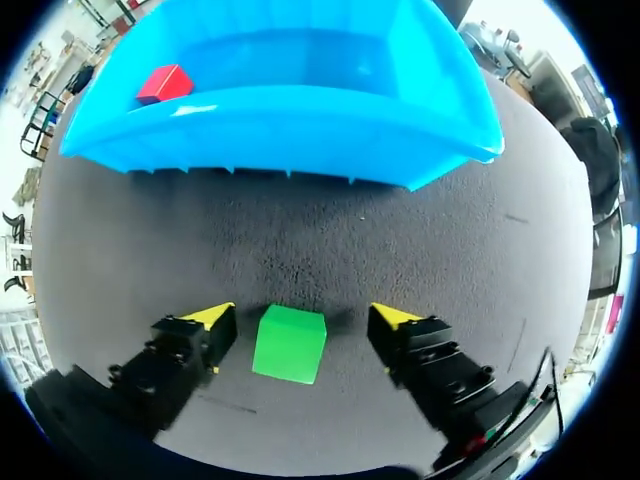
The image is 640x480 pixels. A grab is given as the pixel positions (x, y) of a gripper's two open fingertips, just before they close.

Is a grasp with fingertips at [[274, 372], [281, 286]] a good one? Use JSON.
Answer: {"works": true}

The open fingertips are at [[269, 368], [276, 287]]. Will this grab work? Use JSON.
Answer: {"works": true}

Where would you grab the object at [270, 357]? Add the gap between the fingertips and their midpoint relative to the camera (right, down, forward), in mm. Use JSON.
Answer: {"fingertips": [[245, 324], [340, 344]], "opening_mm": 52, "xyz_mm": [-9, 55, 103]}

